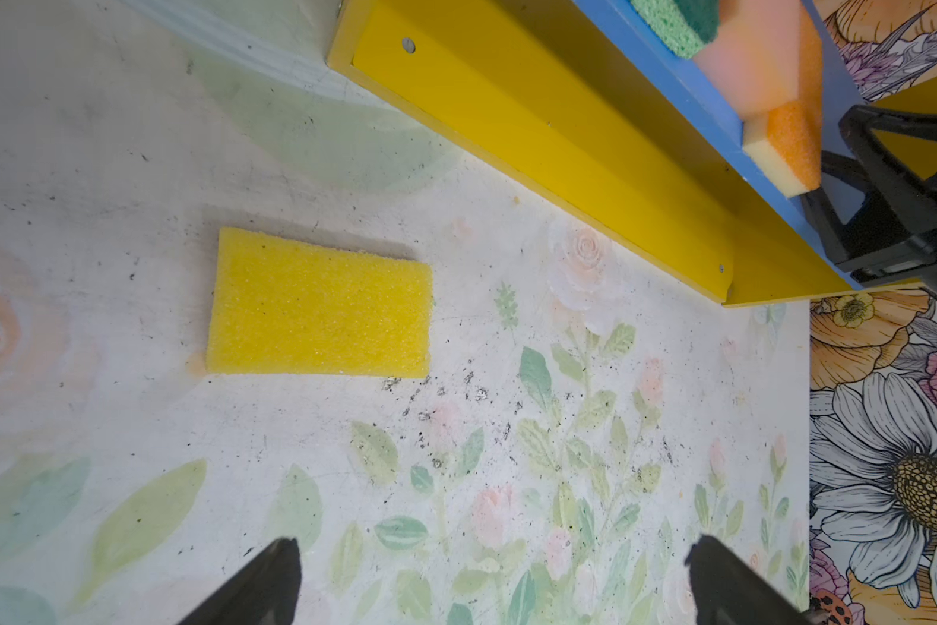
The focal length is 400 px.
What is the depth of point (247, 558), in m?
0.211
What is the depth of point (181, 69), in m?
0.206
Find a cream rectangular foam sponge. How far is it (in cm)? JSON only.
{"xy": [746, 62], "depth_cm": 21.7}
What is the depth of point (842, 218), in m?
0.318
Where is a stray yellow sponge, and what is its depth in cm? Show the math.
Pixel: (315, 309)
Endpoints: (316, 372), (329, 249)
Size in pixels = sqrt((329 - 316)**2 + (372 - 249)**2) = 124 px
Physical size ~ 6.5 cm
Distance = focal length * physical size / size in pixels = 400 * 6.5 / 124 = 21.0 cm
